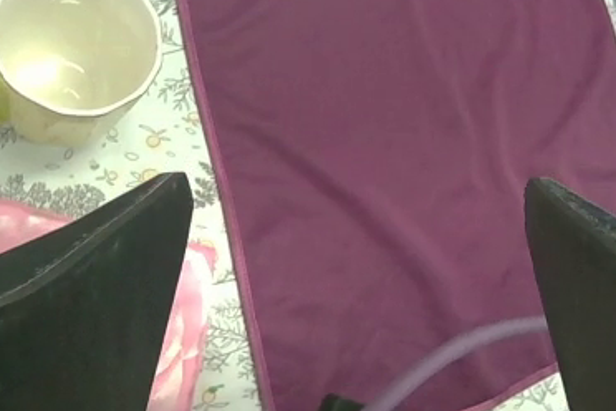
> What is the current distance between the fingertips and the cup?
29.5 cm.
